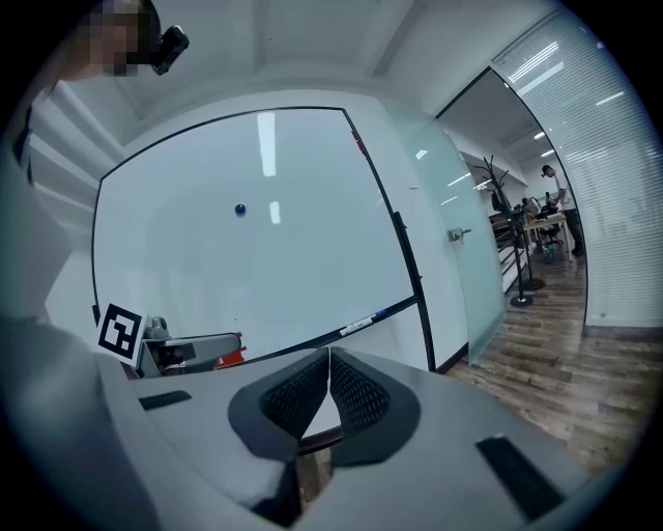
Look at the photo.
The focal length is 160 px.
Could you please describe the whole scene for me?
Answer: This is a wide, fisheye view of an office-like room with a large, mostly blank whiteboard on the wall and gripper fingers in the foreground. On the right, an open doorway beside a frosted glass panel leads to another area with a wooden-look floor, a coat stand and a person near a desk. Part of another person, with the face blurred, can be seen at the upper left.
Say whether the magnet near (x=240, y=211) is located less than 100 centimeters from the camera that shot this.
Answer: Yes.
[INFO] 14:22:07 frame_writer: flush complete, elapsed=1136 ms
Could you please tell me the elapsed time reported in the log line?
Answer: 1136 ms
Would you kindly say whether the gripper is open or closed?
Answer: Closed, or very nearly so
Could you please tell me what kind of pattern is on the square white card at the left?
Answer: A black-and-white blocky marker pattern
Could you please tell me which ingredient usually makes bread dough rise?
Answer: Yeast
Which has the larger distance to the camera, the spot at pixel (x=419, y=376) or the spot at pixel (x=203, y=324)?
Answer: The spot at pixel (x=203, y=324).
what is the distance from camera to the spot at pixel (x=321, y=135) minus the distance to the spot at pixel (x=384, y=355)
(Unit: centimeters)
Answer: -30.9 centimeters.
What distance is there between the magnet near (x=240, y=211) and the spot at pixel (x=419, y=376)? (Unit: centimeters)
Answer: 51.0 centimeters.
